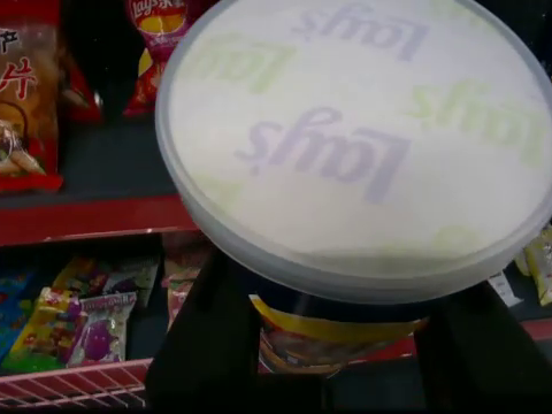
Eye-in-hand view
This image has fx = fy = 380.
Of the surface at column 122, row 334 and the shelf at column 50, row 219, the shallower in depth is the shelf at column 50, row 219.
The distance from the camera to the surface at column 51, row 389 is 51.7 centimeters.
As far as I can tell, the surface at column 131, row 23 is 50.6 centimeters from the camera.
Measured from the camera, the surface at column 181, row 248 is 86.4 centimeters away.
Comparing the surface at column 44, row 114 and the surface at column 178, row 291, the smaller distance from the camera belongs to the surface at column 44, row 114.
The depth at the surface at column 105, row 137 is 50.0 centimeters.
